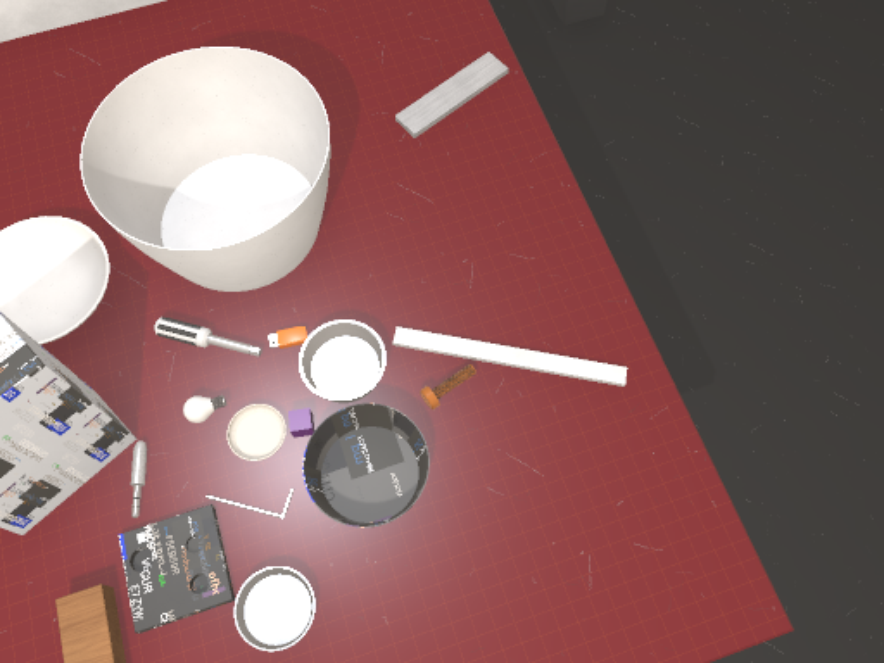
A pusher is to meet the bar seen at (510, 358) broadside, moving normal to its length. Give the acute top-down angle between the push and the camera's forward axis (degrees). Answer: 11
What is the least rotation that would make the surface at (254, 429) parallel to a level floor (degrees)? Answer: 0
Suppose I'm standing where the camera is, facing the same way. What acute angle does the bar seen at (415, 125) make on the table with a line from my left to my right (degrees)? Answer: 41
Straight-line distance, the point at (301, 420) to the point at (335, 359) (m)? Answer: 0.07
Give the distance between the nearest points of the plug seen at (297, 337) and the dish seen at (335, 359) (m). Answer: 0.01
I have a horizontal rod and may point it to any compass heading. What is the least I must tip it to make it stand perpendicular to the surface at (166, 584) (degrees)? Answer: 90
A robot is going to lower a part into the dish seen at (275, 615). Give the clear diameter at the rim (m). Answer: 0.07
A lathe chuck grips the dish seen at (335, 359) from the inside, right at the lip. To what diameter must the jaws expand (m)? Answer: 0.08
